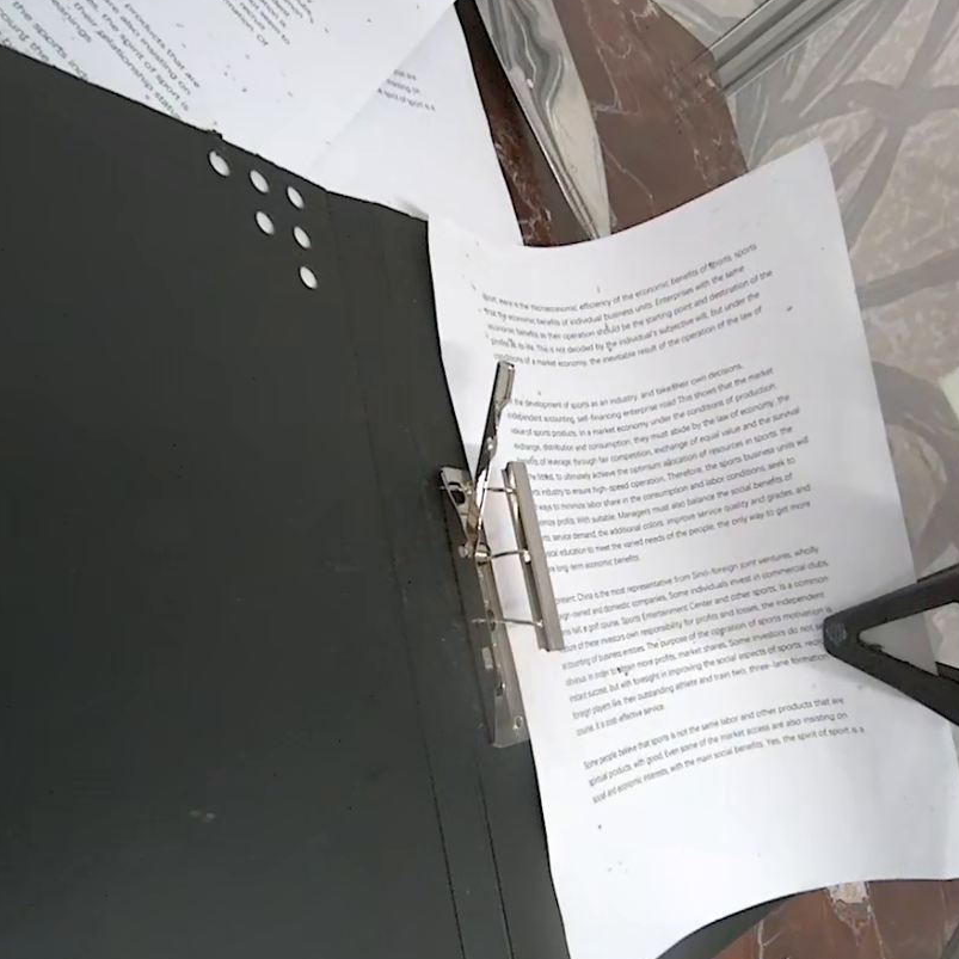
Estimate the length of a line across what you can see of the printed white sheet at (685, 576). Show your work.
Actual size ≈ 17.7 cm
Opposite edges: (500, 617), (906, 529)
Apparent size = √((906 - 500)² + (617 - 529)²) = 415 px
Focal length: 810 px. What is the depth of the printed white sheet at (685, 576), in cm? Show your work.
Distance from the camera = focal length · actual size / apparent size = 810 · 17.7 / 415 = 34.5 cm
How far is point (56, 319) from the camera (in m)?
0.214
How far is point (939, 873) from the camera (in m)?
0.344
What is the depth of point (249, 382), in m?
0.253
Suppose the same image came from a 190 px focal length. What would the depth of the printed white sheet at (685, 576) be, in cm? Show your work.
Distance from the camera = focal length · actual size / apparent size = 190 · 17.7 / 415 = 8.1 cm
